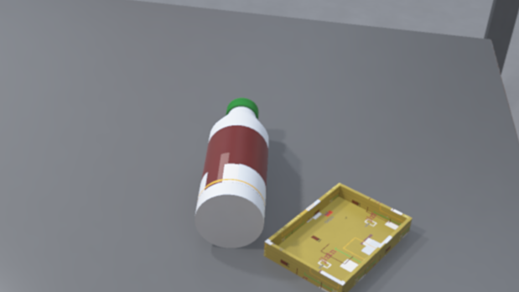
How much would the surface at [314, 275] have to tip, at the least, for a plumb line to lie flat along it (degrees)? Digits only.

1

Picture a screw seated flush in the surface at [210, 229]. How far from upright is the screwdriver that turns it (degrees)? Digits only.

90

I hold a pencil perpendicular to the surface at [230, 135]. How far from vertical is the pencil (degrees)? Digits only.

12

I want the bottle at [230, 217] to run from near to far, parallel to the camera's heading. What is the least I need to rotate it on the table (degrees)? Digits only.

1

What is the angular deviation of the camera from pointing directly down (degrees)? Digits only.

57

